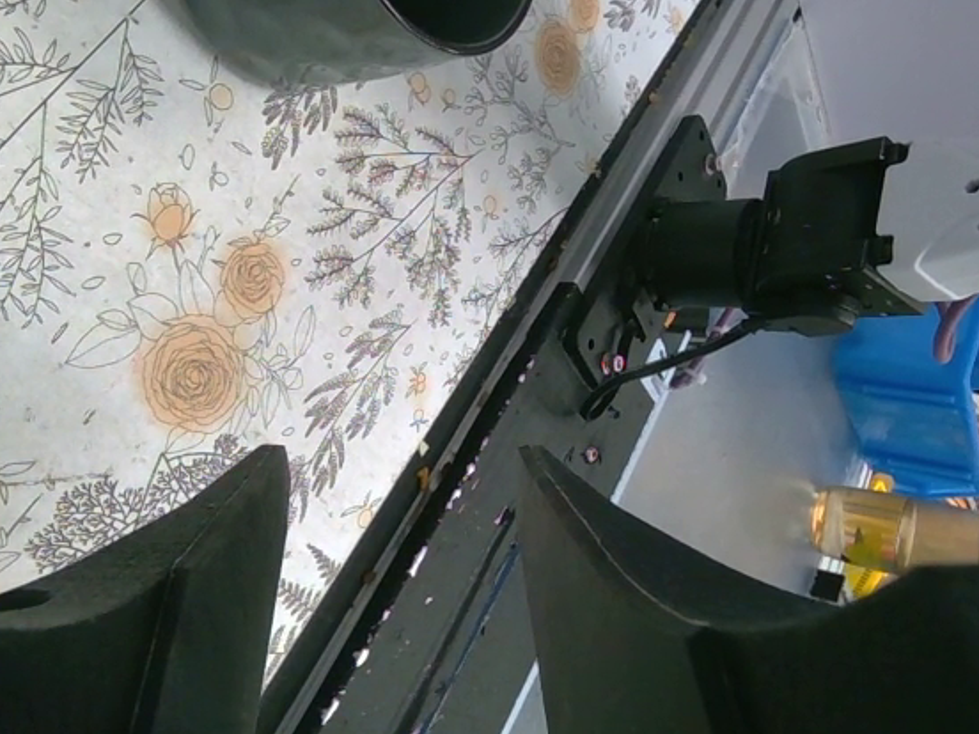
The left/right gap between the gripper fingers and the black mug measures 2.1cm left.
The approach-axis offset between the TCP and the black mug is 12.8cm.
